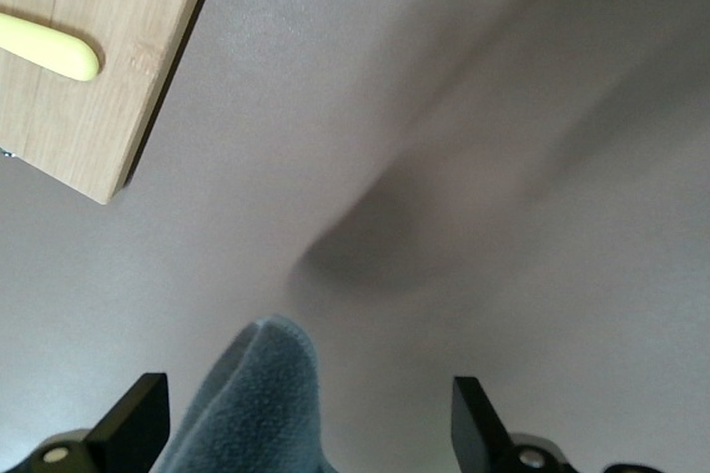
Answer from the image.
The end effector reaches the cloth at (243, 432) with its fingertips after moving 25 millimeters left, 19 millimeters down and 3 millimeters forward.
